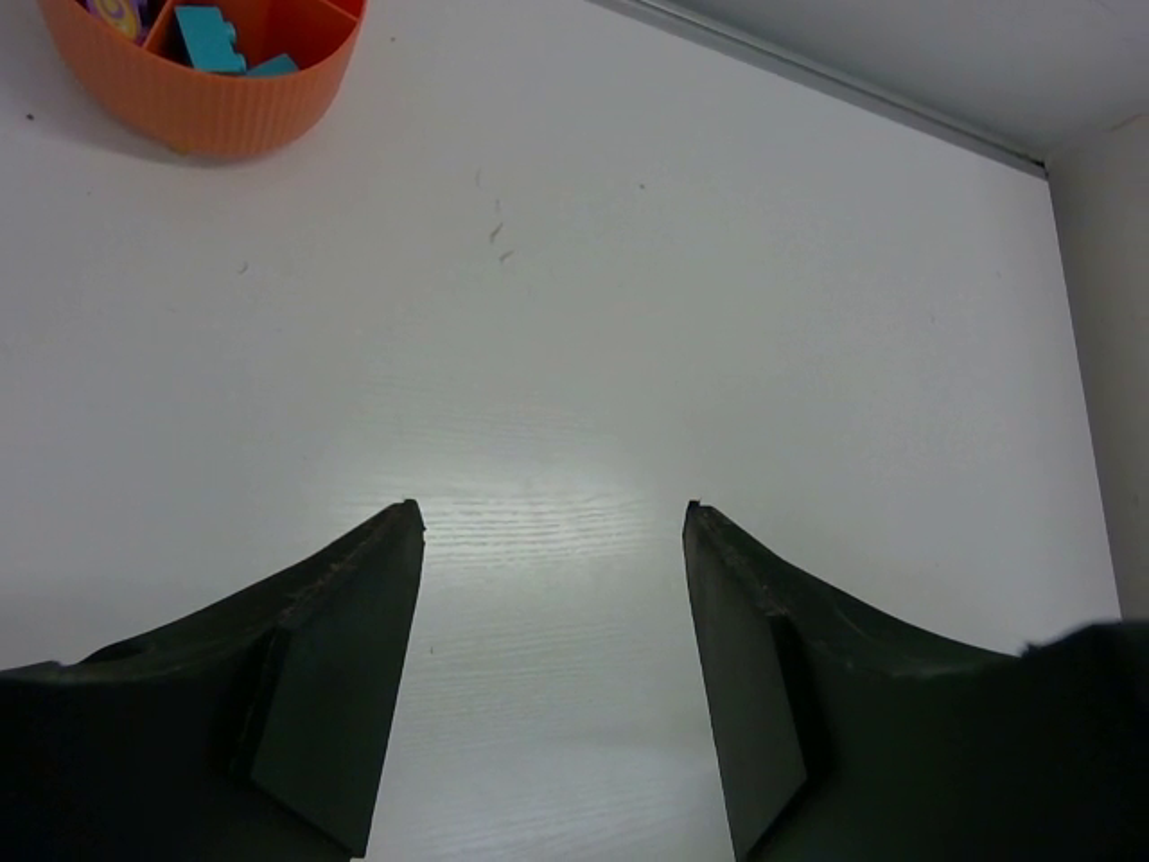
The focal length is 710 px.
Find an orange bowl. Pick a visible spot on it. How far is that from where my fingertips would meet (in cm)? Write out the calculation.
Where the fingertips would meet: pixel (549, 519), depth ≈ 14.9 cm
Orange bowl: pixel (212, 115), depth ≈ 34.6 cm
Ahead = object depth − fingertip depth = 34.6 − 14.9 = 19.7 cm
Right of the fingertips ≈ -17.6 cm
Down from the fingertips ≈ -17.5 cm
Straight-line distance = √(ahead² + right² + down²) = √(19.7² + (-17.6)² + (-17.5)²) = 31.7 cm
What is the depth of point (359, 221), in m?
0.437
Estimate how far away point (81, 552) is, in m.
0.341
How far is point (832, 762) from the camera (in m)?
0.065
